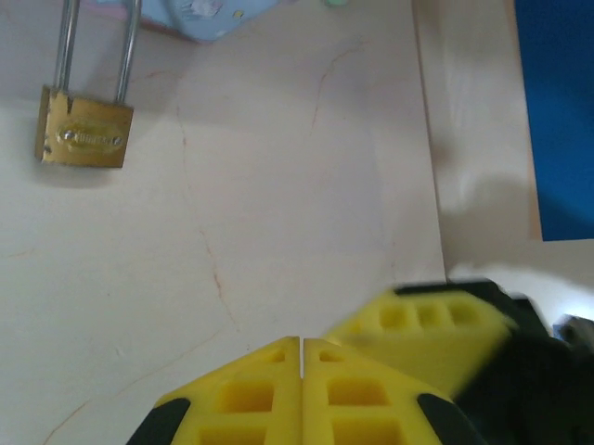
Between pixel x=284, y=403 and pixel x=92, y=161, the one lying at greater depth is pixel x=92, y=161.
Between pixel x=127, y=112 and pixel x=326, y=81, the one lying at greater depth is pixel x=326, y=81.
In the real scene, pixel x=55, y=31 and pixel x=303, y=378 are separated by 0.161 m, point to point.
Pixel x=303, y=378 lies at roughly 0.070 m from the camera.
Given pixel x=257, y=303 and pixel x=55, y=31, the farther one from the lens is pixel x=257, y=303.
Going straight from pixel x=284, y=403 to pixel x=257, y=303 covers 0.159 m.
